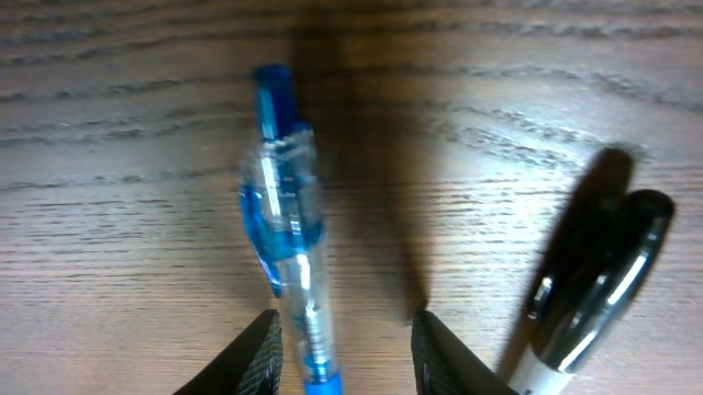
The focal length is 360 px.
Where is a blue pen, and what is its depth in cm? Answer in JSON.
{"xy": [279, 191], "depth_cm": 6.9}
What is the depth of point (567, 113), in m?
0.061
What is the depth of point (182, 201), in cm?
7.8
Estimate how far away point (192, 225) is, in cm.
8.2
